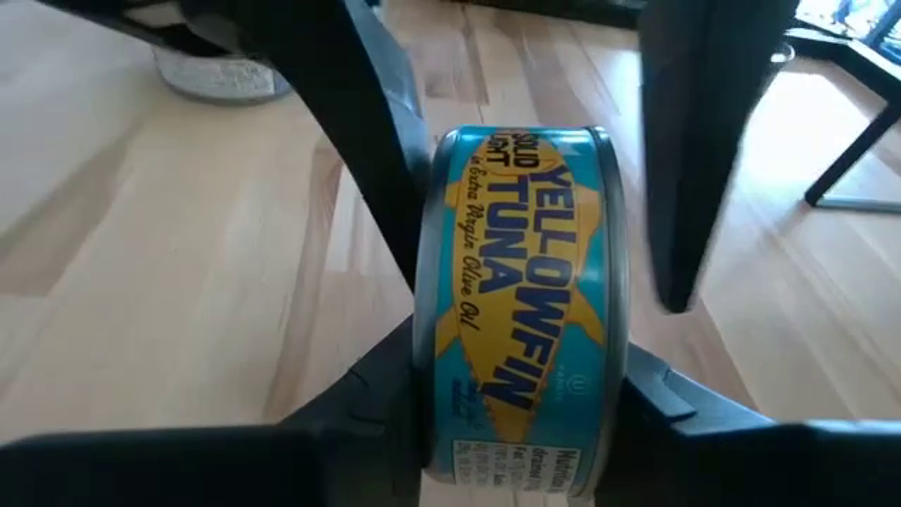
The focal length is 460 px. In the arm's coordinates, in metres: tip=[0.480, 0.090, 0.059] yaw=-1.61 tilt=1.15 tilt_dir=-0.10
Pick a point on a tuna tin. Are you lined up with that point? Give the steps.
Tuna tin: pixel (520, 304)
Spot straight below the gripper: (505, 333)
Offset right in the picture ≈ -0.006 m (as if seen from straight overhead; perspective puts the point's pixel right of the landing spot)
Offset up in the picture ≈ -0.018 m (as if seen from straight overhead; perspective puts the point's pixel above the landing spot)
Picture right, in the arm's axes = (cos(yaw), sin(yaw)) = (cos(-1.61), sin(-1.61)) = (-0.039, -0.999)
Picture up, in the arm's axes = (-sin(yaw), cos(yaw)) = (0.999, -0.039)
Move = offset right × picture right + offset up × picture up = -0.006 × (-0.039, -0.999) + (-0.018) × (0.999, -0.039) = (-0.018, 0.007) m
New position = tip + move = (0.480, 0.090) + (-0.018, 0.007) = (0.462, 0.097) m
Distance to move = √((-0.018)² + 0.007²) = 0.019 m
Lined up (within 0.02 m)? 0.019 < 0.02, so yes
